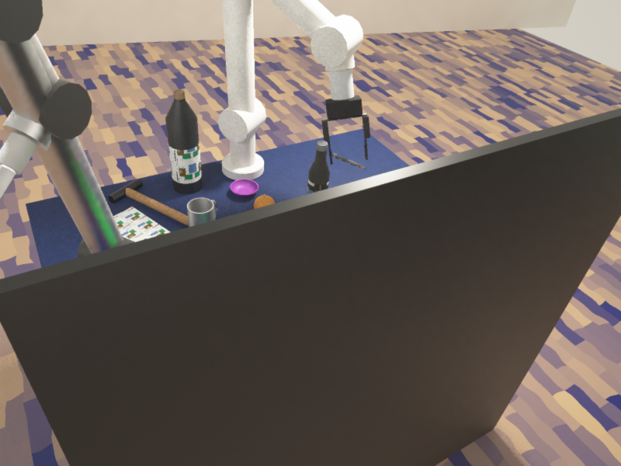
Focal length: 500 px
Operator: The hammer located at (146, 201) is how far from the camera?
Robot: In this image, the depth of the hammer located at (146, 201) is roughly 1.46 m.
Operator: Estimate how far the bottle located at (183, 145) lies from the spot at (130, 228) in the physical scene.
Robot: A straight line from the spot at (130, 228) to the bottle located at (183, 145) would be 0.28 m long.
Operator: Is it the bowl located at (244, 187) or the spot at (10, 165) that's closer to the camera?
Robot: In the depth comparison of the bowl located at (244, 187) and the spot at (10, 165), the closer one is the spot at (10, 165).
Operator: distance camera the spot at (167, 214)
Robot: In this image, the depth of the spot at (167, 214) is roughly 1.43 m.
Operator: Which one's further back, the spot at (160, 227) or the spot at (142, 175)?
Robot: Depth comparison of the spot at (160, 227) and the spot at (142, 175): the farther is the spot at (142, 175).
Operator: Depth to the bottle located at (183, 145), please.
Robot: The z-distance from the camera to the bottle located at (183, 145) is 1.43 m.
